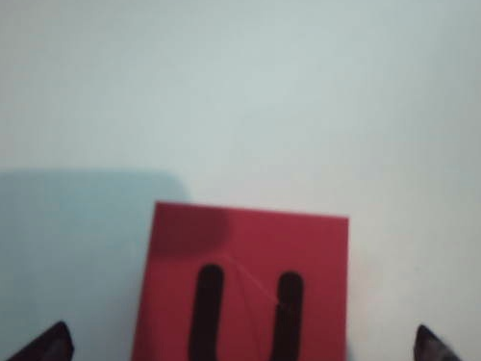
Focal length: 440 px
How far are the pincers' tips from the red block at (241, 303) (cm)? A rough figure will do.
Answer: 1cm
